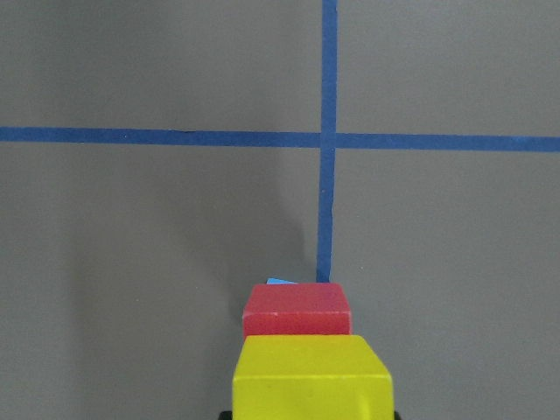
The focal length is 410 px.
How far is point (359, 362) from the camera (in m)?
0.150
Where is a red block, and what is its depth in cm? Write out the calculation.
Position in the image: (304, 308)
Edges: (244, 311), (348, 307)
Size in pixels = √((348 − 244)² + (311 − 307)²) = 104 px
Real size ≈ 4.9 cm
Depth = focal length × real size ÷ size in pixels = 410 × 4.9 ÷ 104 = 19.3 cm
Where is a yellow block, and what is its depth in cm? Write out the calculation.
Position in the image: (290, 376)
Edges: (234, 377), (390, 377)
Size in pixels = 390 − 234 = 156 px
Real size ≈ 5.4 cm
Depth = focal length × real size ÷ size in pixels = 410 × 5.4 ÷ 156 = 14.2 cm
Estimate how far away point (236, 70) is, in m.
0.268
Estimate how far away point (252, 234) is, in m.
0.279
